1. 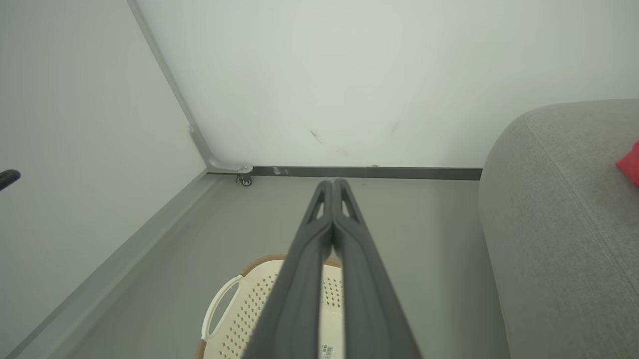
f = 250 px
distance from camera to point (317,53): 62.7cm.
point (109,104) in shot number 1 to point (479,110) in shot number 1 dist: 96.7cm.
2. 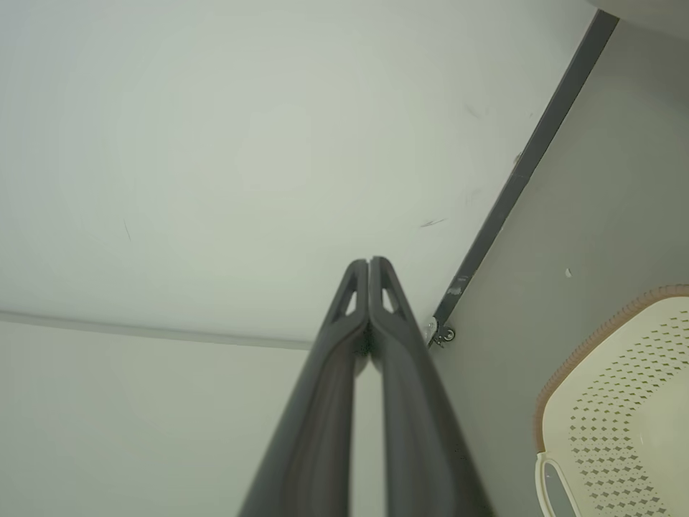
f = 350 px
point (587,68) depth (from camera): 56.3cm.
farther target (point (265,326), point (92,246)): Point (265,326).
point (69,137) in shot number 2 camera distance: 59.3cm.
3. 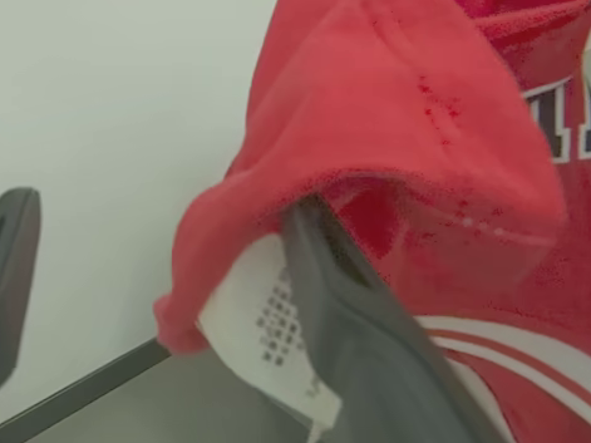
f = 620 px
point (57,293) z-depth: 78.6cm.
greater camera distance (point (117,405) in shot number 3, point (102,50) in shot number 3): Point (117,405) in shot number 3.
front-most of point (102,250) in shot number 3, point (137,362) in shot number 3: Point (102,250) in shot number 3.
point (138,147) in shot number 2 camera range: 62.1cm.
